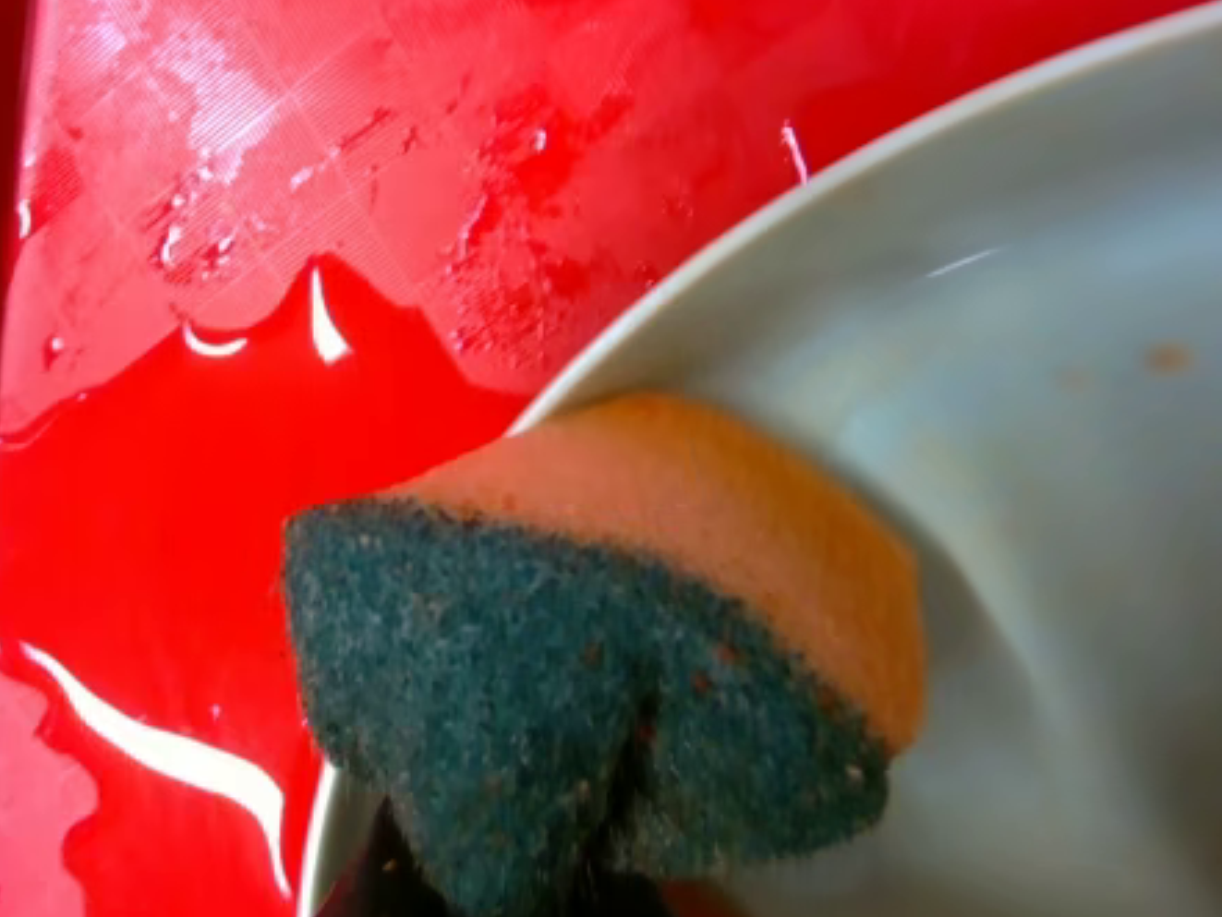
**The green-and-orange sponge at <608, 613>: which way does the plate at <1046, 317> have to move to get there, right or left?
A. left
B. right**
A

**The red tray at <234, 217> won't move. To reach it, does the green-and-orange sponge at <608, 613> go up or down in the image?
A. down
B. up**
B

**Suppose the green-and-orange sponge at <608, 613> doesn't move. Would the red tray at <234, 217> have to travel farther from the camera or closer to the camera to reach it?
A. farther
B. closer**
B

